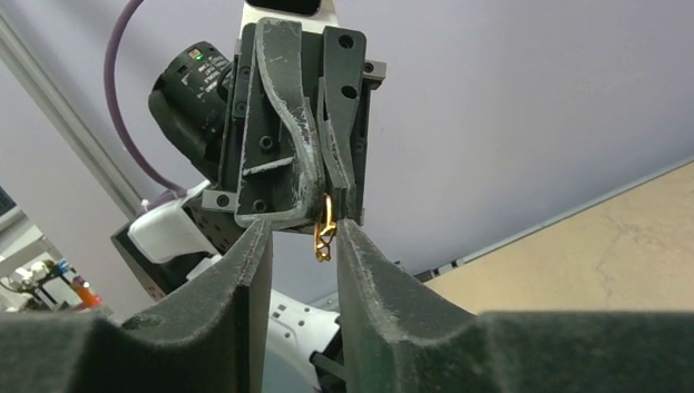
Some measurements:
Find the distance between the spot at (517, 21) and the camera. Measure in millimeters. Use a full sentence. From the viewpoint of this photo, the spot at (517, 21) is 632 millimeters away.
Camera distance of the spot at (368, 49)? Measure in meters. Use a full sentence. The spot at (368, 49) appears at a camera distance of 0.641 meters.
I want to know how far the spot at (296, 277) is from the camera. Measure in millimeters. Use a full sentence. The depth of the spot at (296, 277) is 803 millimeters.
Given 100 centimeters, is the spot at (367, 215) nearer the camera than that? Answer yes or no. Yes
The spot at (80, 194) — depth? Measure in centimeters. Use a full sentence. From the viewpoint of this photo, the spot at (80, 194) is 72.5 centimeters away.
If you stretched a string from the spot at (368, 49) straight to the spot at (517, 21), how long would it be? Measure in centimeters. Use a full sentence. Taking depth into account, the spot at (368, 49) and the spot at (517, 21) are 19.4 centimeters apart.
